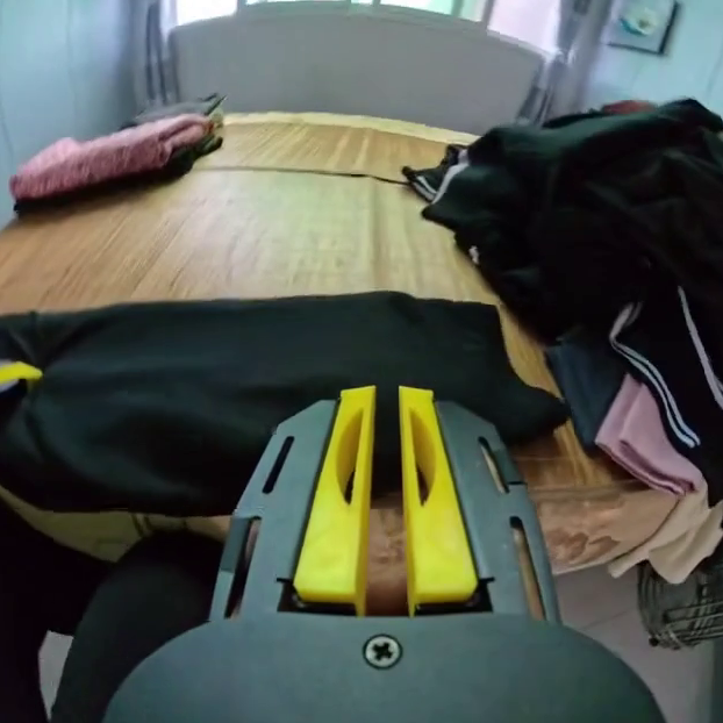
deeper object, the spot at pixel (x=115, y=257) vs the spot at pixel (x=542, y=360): spot at pixel (x=115, y=257)
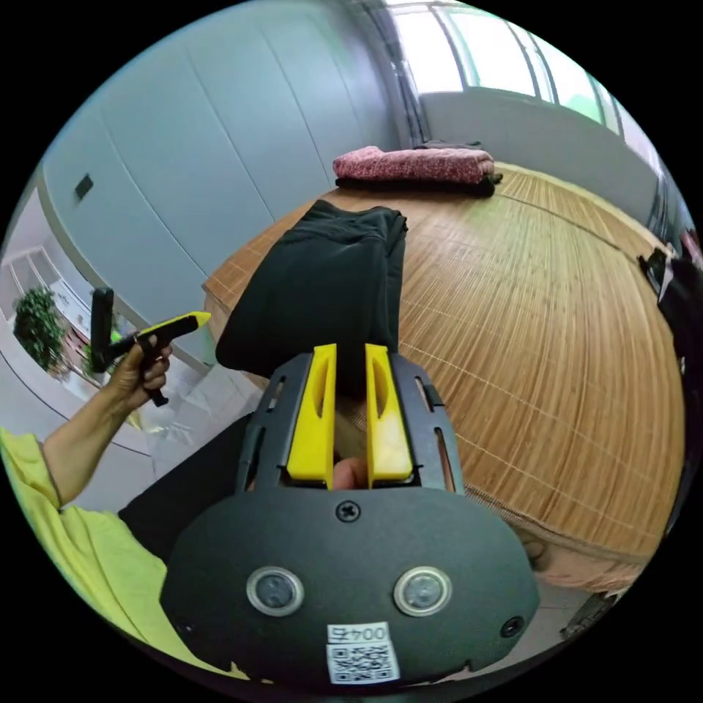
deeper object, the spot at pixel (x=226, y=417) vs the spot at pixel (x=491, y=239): spot at pixel (x=226, y=417)
